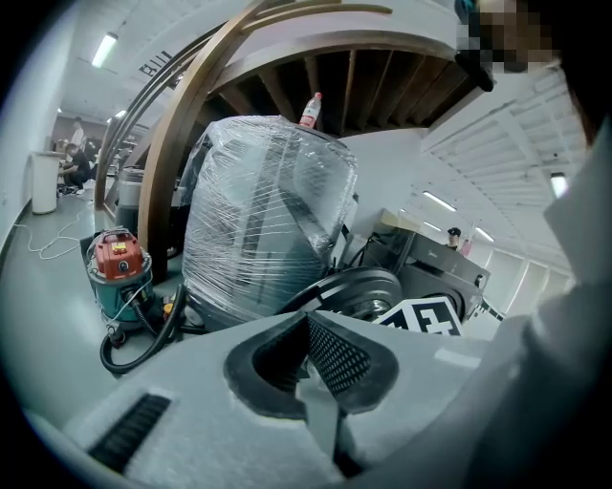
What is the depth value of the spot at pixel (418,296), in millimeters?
around 484 mm
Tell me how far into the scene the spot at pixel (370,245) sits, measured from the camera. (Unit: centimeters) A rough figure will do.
around 95 cm
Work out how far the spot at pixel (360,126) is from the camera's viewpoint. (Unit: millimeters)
around 1418 mm
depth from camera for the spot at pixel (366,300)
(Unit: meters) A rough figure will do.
around 0.33 m
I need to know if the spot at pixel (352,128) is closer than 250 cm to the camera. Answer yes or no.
yes
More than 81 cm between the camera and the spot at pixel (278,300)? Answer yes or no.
no
